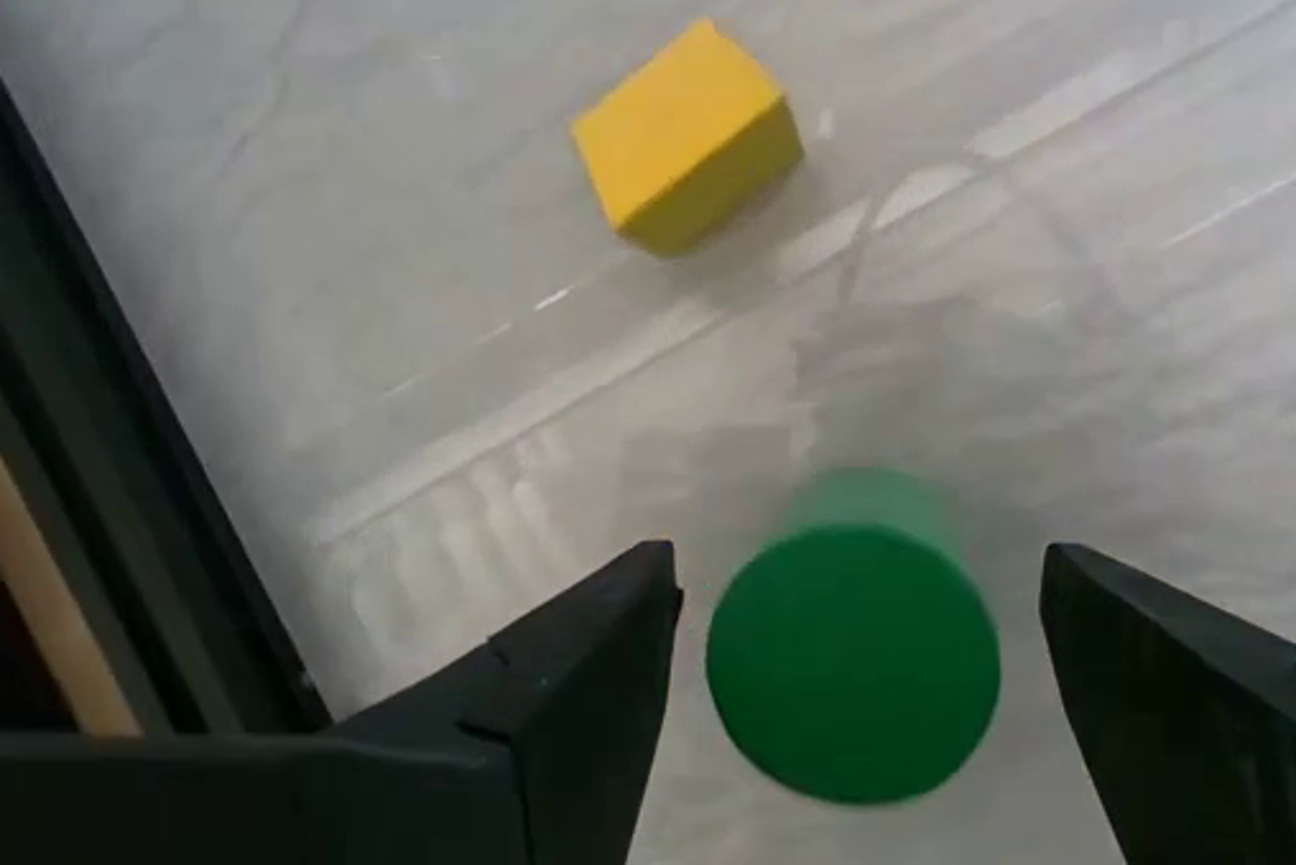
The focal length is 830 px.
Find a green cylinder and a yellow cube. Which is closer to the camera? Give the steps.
Green cylinder: pixel (850, 654), depth ≈ 8.1 cm
Yellow cube: pixel (682, 133), depth ≈ 12.0 cm
Comparison: 8.1 < 12.0
Answer: green cylinder
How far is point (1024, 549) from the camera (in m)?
0.137
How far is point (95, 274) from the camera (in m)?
0.153
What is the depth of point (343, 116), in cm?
14.5
